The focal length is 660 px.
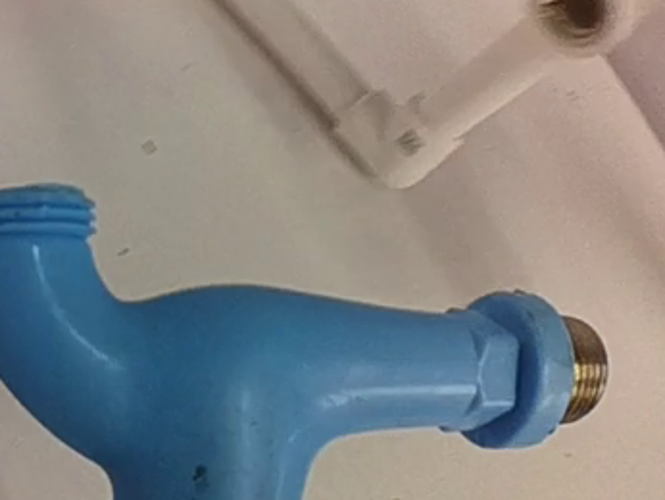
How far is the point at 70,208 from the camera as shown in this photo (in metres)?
0.075

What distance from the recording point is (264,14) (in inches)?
13.23

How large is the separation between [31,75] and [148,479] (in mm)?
236

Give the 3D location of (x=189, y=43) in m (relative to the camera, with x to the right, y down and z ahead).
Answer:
(-0.071, -0.106, 0.316)

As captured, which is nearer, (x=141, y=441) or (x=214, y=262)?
(x=141, y=441)

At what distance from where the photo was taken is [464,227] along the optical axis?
14.63 inches

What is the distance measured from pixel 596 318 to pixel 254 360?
38.4 centimetres

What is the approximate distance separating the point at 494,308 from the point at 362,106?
0.747 ft

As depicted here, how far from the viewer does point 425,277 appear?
33.7cm

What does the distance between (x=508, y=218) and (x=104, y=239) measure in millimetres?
252

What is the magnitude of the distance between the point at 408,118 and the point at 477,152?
116 millimetres

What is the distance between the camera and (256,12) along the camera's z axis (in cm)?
33.7

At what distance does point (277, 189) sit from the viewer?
0.307m

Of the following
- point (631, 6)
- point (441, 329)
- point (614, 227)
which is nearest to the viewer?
point (441, 329)

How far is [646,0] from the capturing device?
0.702 ft

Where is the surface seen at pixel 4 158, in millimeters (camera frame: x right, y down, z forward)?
(-129, -37, 236)

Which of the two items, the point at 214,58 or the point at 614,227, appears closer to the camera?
the point at 214,58

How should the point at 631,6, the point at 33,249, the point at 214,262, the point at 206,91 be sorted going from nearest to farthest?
1. the point at 33,249
2. the point at 631,6
3. the point at 214,262
4. the point at 206,91

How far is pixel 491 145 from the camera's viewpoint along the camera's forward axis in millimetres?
423

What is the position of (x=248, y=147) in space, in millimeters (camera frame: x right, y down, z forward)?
(-39, -49, 308)

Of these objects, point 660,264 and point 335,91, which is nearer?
point 335,91

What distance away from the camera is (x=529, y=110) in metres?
0.476
